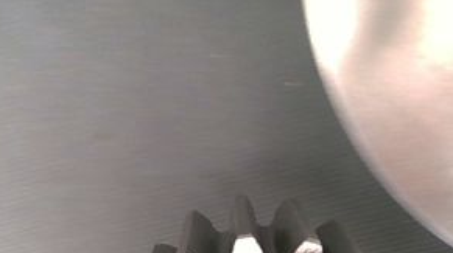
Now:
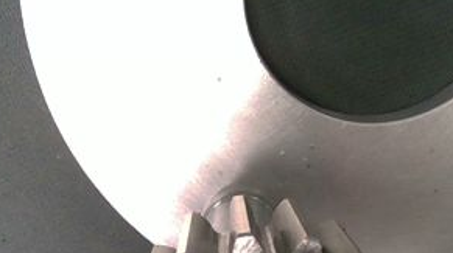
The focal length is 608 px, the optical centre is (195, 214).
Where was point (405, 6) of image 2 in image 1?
out of view
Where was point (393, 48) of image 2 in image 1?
out of view
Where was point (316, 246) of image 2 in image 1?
on the gripper
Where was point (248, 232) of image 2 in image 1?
on the gripper
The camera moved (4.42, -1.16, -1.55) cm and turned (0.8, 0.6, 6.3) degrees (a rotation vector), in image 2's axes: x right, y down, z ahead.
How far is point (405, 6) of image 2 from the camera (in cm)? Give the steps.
In image 1: out of view, so can't triangulate
Estimated depth ≈ 11.6 cm
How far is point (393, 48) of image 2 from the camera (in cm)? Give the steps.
In image 1: out of view, so can't triangulate
Estimated depth ≈ 11.9 cm
